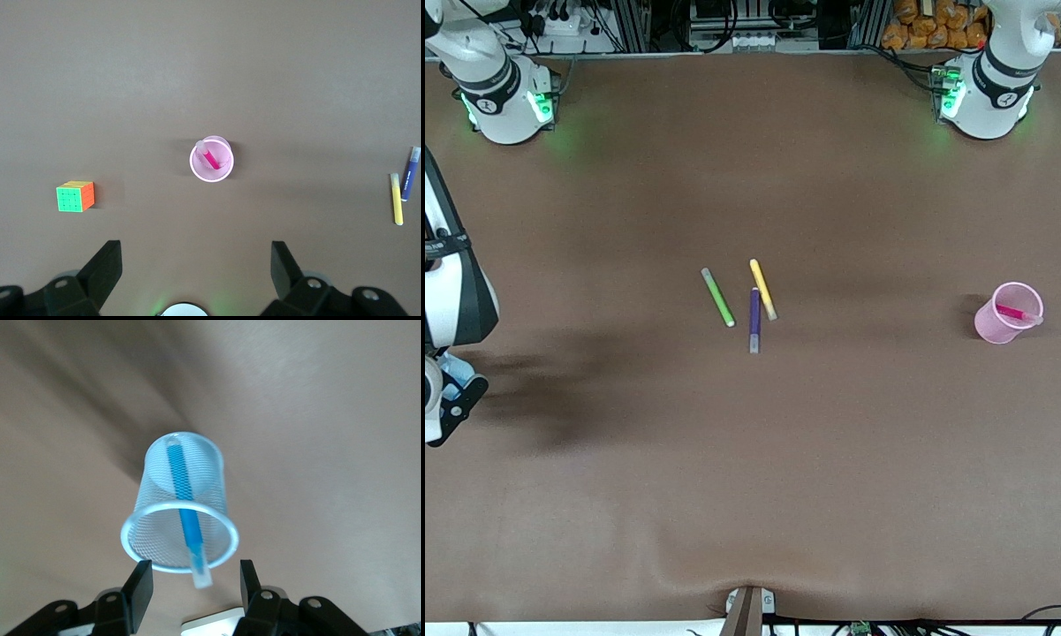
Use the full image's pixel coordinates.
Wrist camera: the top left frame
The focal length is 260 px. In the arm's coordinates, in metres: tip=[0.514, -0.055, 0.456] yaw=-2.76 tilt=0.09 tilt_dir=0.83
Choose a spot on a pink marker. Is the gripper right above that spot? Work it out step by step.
Pink marker: at (210, 158)
Where the gripper would land: (223, 163)
Error right in the picture ≈ -0.026 m
Error up in the picture ≈ 0.016 m
Picture right, in the arm's axes = (cos(yaw), sin(yaw)) = (cos(-2.76), sin(-2.76)) = (-0.928, -0.372)
Picture up, in the arm's axes = (-sin(yaw), cos(yaw)) = (0.372, -0.928)
Move = error right × picture right + error up × picture up = -0.026 × (-0.928, -0.372) + 0.016 × (0.372, -0.928) = (0.030, -0.005) m
New position = tip + move = (0.514, -0.055) + (0.030, -0.005) = (0.544, -0.060) m
Length of the move = √(0.030² + (-0.005)²) = 0.030 m
Lined up (within 0.02 m)? 0.030 ≥ 0.02, so no
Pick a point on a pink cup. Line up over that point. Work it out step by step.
Pink cup: at (195, 164)
Where the gripper would land: (223, 163)
Error right in the picture ≈ -0.057 m
Error up in the picture ≈ 0.005 m
Picture right, in the arm's axes = (cos(yaw), sin(yaw)) = (cos(-2.76), sin(-2.76)) = (-0.928, -0.372)
Picture up, in the arm's axes = (-sin(yaw), cos(yaw)) = (0.372, -0.928)
Move = error right × picture right + error up × picture up = -0.057 × (-0.928, -0.372) + 0.005 × (0.372, -0.928) = (0.055, 0.017) m
New position = tip + move = (0.514, -0.055) + (0.055, 0.017) = (0.569, -0.038) m
Length of the move = √(0.055² + 0.017²) = 0.058 m
Lined up to begin with (within 0.02 m)? 0.058 ≥ 0.02, so no
